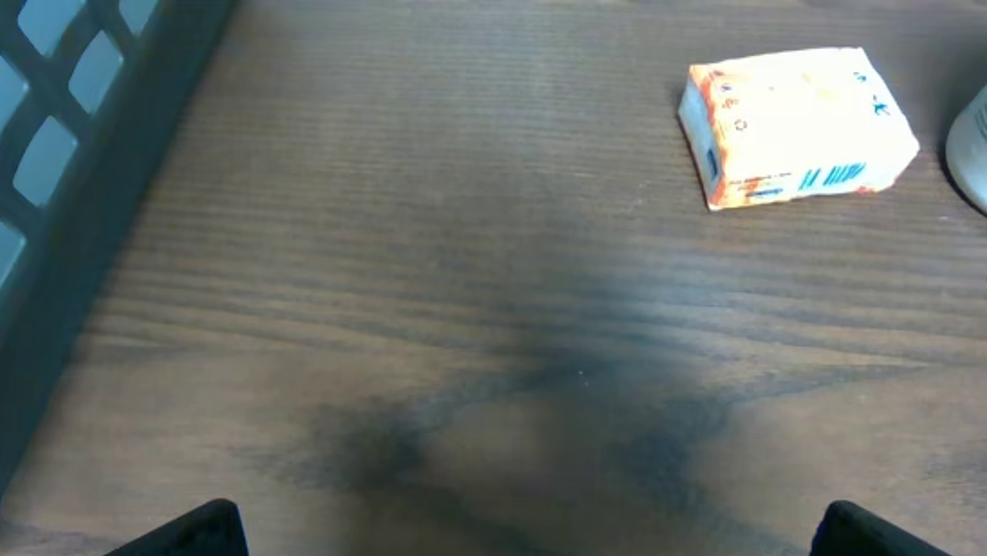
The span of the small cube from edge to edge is 75 mm.
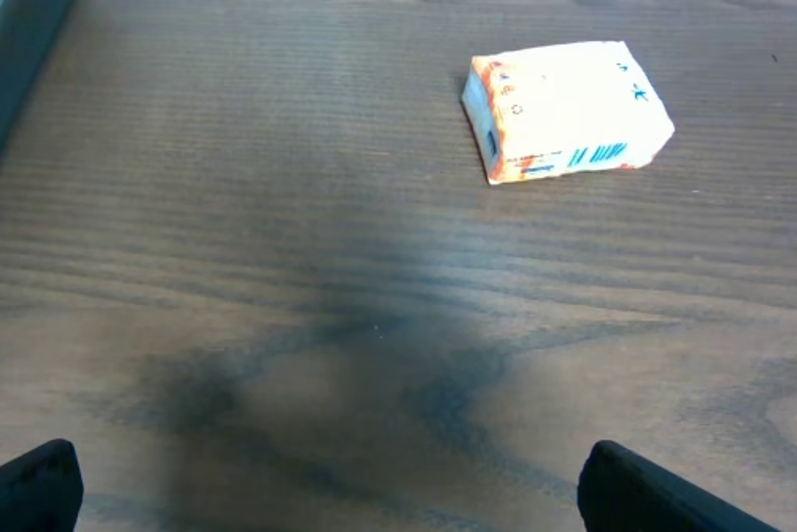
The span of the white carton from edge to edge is 75 mm.
